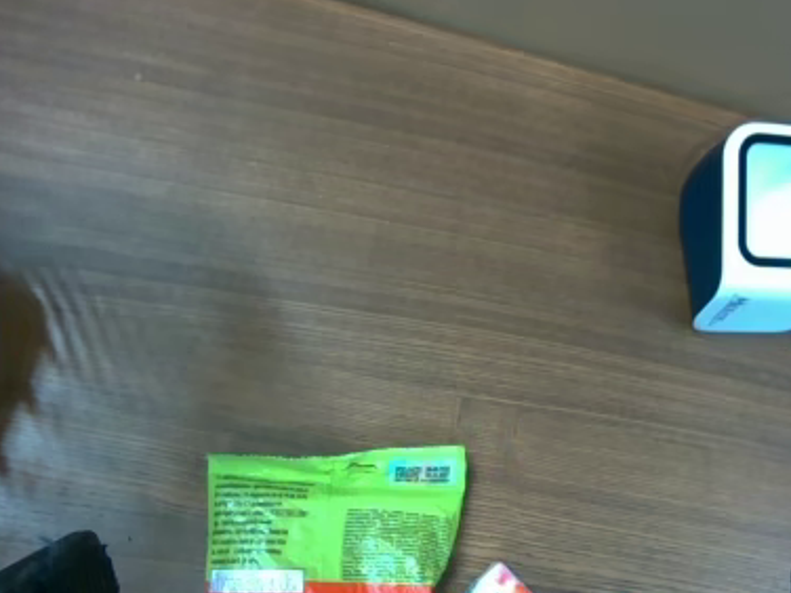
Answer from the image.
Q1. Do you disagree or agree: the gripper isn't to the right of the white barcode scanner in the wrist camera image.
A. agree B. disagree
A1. A

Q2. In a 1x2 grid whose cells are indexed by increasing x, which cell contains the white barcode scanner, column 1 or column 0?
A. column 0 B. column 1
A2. B

